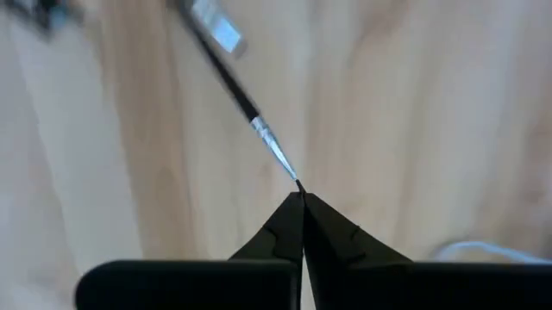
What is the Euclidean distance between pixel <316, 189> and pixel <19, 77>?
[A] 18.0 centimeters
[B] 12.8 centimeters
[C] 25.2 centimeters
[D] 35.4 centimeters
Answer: [A]
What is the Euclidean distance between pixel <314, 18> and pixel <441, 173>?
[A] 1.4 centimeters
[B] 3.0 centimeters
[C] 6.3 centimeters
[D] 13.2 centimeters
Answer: [D]
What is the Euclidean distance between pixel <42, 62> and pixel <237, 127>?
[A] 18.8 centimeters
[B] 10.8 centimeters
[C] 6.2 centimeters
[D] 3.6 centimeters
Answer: [B]
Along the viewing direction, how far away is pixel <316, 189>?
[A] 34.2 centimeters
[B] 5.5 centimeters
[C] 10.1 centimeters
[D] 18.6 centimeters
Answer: [D]
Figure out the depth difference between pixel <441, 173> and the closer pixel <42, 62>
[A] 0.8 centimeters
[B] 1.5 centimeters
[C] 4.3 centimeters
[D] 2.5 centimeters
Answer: [C]
